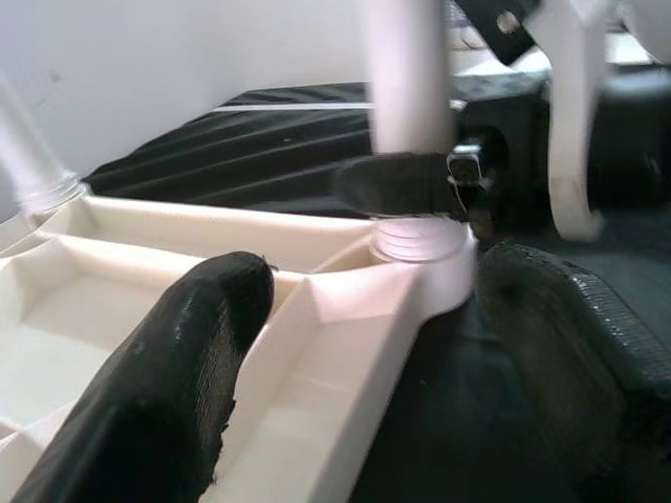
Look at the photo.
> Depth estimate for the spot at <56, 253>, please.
33.9 cm
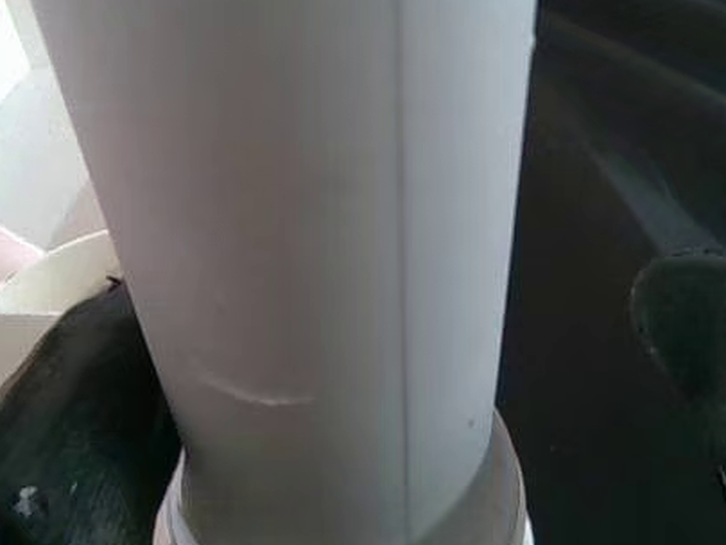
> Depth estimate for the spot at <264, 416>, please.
6.5 cm
